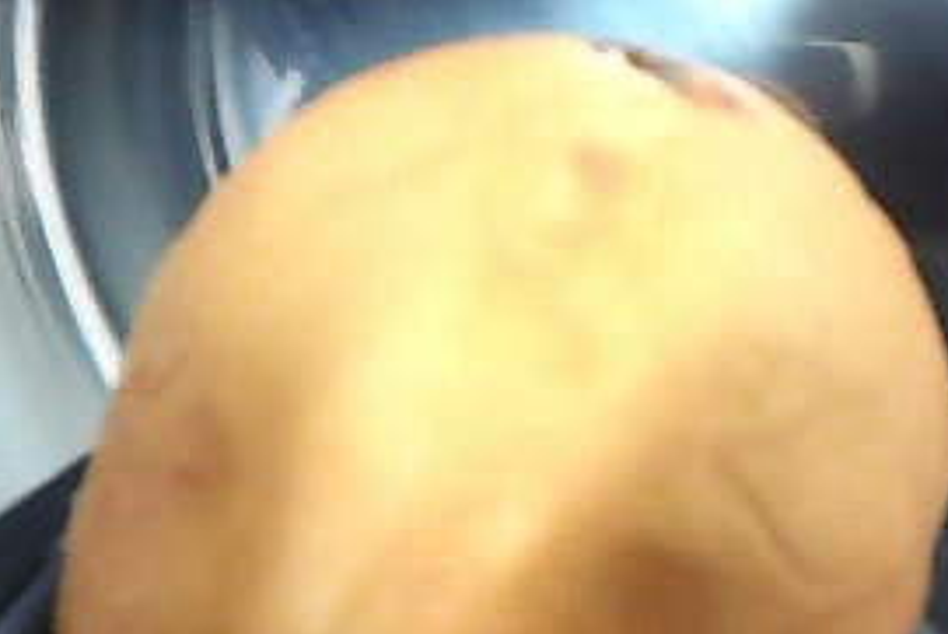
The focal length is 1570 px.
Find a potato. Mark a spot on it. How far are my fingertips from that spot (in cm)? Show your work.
Where the fingertips would meet: at (467, 492), depth ≈ 13.4 cm
Potato: at (515, 506), depth ≈ 7.8 cm
Ahead = object depth - fingertip depth = 7.8 - 13.4 = -5.6 cm
Right of the fingertips ≈ 0.2 cm
Down from the fingertips ≈ -1.0 cm
Distance = √(ahead² + right² + down²) = √((-5.6)² + 0.2² + (-1.0)²) = 5.7 cm
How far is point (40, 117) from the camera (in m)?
0.241
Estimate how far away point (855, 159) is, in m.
0.249
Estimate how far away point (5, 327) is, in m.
0.225
